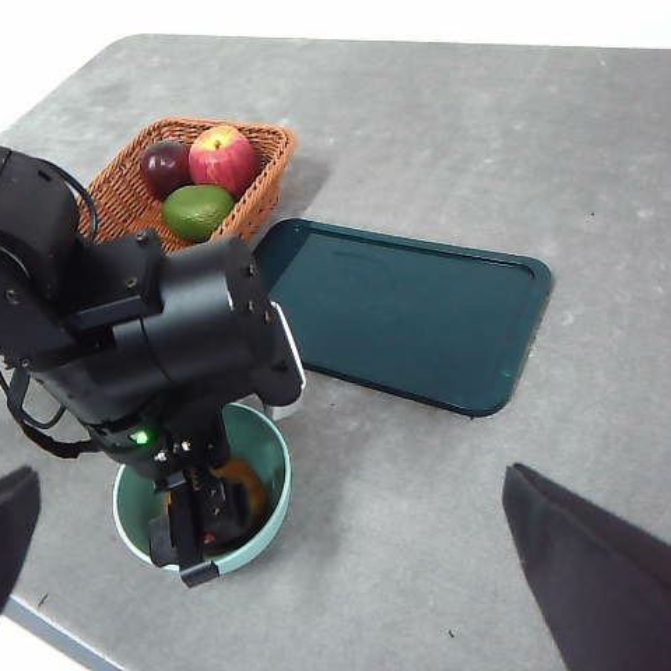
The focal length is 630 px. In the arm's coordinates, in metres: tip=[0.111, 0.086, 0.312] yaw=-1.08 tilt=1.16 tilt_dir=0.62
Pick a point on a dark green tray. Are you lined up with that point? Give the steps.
Dark green tray: at (407, 311)
Spot straight below the gripper: below the picture
Gap right in the picture ≈ 0.039 m
Gap up in the picture ≈ 0.319 m
Picture right, in the arm's axes = (cos(yaw), sin(yaw)) = (cos(-1.08), sin(-1.08)) = (0.471, -0.882)
Picture up, in the arm's axes = (-sin(yaw), cos(yaw)) = (0.882, 0.471)
Move = gap right * picture right + gap up * picture up = 0.039 * (0.471, -0.882) + 0.319 * (0.882, 0.471) = (0.300, 0.116) m
Target = tip + move = (0.111, 0.086) + (0.300, 0.116) = (0.411, 0.202) m
Length of the move = sqrt(0.300^2 + 0.116^2) = 0.322 m
Lined up (within 0.02 m)? 0.322 >= 0.02, so no
